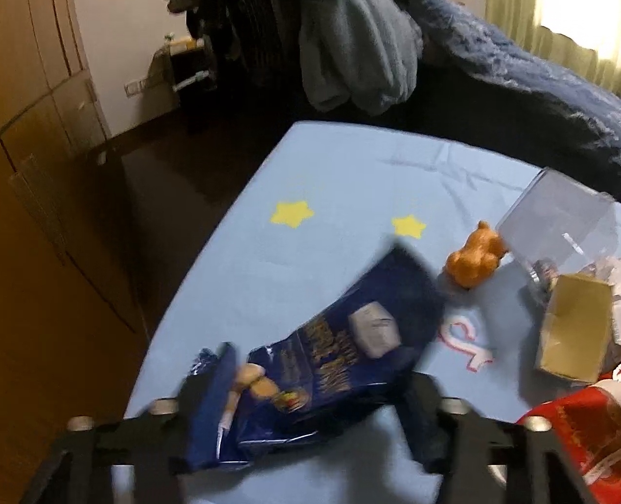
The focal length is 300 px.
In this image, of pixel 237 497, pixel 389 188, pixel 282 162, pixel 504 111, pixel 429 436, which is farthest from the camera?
pixel 504 111

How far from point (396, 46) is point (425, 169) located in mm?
421

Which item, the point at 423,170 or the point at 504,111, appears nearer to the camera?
the point at 423,170

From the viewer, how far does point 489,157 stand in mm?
264

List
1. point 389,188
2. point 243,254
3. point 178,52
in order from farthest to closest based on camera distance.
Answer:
point 178,52 → point 389,188 → point 243,254

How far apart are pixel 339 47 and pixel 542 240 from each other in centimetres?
50.5

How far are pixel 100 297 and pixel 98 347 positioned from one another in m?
0.115

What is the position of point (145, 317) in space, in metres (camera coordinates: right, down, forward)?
(-0.466, 0.179, 0.742)

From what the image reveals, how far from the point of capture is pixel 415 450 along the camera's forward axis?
6.8cm

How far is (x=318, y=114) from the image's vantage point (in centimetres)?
58.7

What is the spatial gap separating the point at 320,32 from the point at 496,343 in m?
0.568

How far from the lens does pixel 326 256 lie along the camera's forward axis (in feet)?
0.572

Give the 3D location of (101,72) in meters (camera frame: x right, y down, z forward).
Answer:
(-1.222, -1.094, 1.210)

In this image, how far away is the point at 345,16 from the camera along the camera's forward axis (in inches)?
16.77

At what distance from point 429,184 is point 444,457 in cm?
20.8

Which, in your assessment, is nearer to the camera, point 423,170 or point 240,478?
point 240,478

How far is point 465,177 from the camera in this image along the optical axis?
23.4cm

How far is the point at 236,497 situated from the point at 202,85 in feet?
5.287

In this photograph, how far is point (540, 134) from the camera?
0.466 meters

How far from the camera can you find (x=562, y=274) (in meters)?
0.113

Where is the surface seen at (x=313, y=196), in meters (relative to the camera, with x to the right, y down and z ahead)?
(0.002, -0.040, 0.214)

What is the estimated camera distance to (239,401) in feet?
0.312

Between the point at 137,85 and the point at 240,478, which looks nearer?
the point at 240,478
